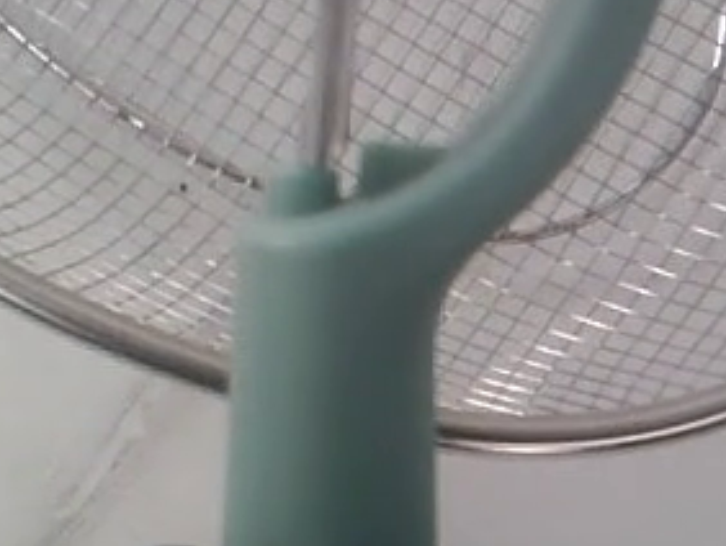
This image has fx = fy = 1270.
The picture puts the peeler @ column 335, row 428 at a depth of 10.6cm.
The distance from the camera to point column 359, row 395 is 10.6cm.
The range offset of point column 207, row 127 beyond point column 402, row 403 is 17.2cm.
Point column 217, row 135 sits 28.0cm from the camera.
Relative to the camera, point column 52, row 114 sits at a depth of 28.2cm.
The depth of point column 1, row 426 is 27.2cm.
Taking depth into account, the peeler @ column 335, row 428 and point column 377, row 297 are 1.2cm apart.
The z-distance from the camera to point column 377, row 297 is 10.7cm.
